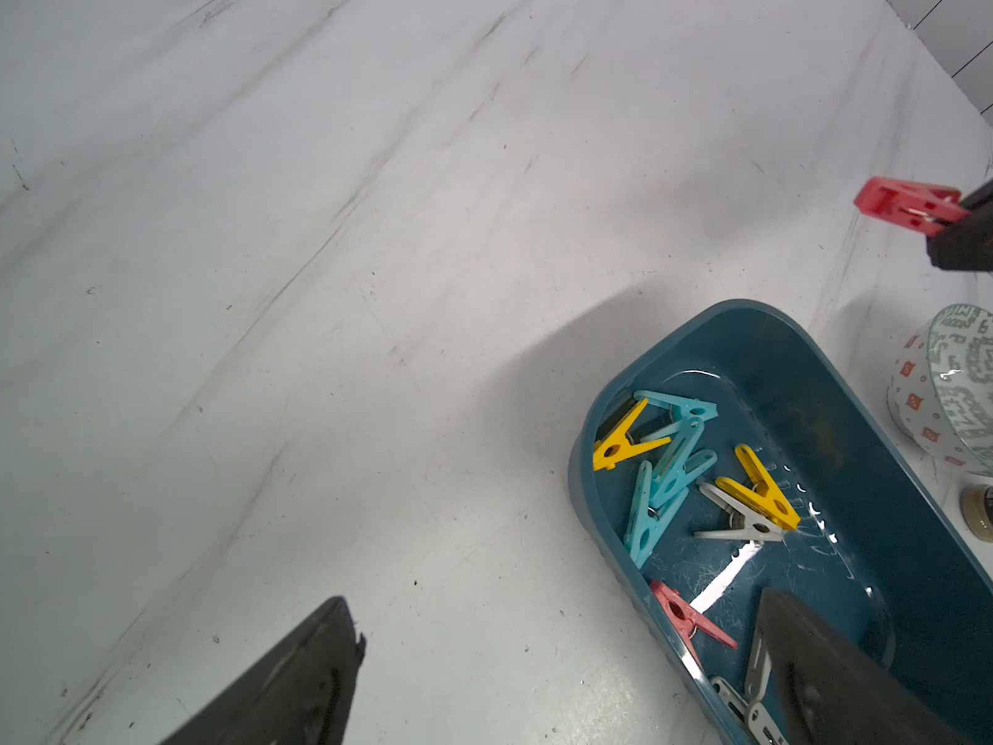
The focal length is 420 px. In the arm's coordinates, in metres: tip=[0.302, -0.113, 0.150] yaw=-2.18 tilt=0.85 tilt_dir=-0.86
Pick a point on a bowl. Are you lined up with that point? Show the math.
Bowl: pixel (970, 401)
Spot straight below the gripper: (473, 566)
Gap right in the image ≈ 0.387 m
Gap up in the image ≈ 0.107 m
Image right, in the arm's axes = (cos(yaw), sin(yaw)) = (cos(-2.18), sin(-2.18)) = (-0.572, -0.820)
Image up, in the arm's axes = (-sin(yaw), cos(yaw)) = (0.820, -0.572)
Move = gap right × image right + gap up × image up = 0.387 × (-0.572, -0.820) + 0.107 × (0.820, -0.572) = (-0.134, -0.379) m
Goal = tip + move = (0.302, -0.113) + (-0.134, -0.379) = (0.168, -0.492) m
Length of the move = √((-0.134)² + (-0.379)²) = 0.402 m
Lined up (within 0.02 m)? 0.402 ≥ 0.02, so no
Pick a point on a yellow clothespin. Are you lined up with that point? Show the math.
Yellow clothespin: pixel (763, 498)
Spot straight below the gripper: (473, 566)
Gap right in the image ≈ 0.175 m
Gap up in the image ≈ 0.034 m
Image right, in the arm's axes = (cos(yaw), sin(yaw)) = (cos(-2.18), sin(-2.18)) = (-0.572, -0.820)
Image up, in the arm's axes = (-sin(yaw), cos(yaw)) = (0.820, -0.572)
Move = gap right × image right + gap up × image up = 0.175 × (-0.572, -0.820) + 0.034 × (0.820, -0.572) = (-0.072, -0.163) m
Goal = tip + move = (0.302, -0.113) + (-0.072, -0.163) = (0.230, -0.276) m
Length of the move = √((-0.072)² + (-0.163)²) = 0.178 m
Lined up (within 0.02 m)? 0.178 ≥ 0.02, so no
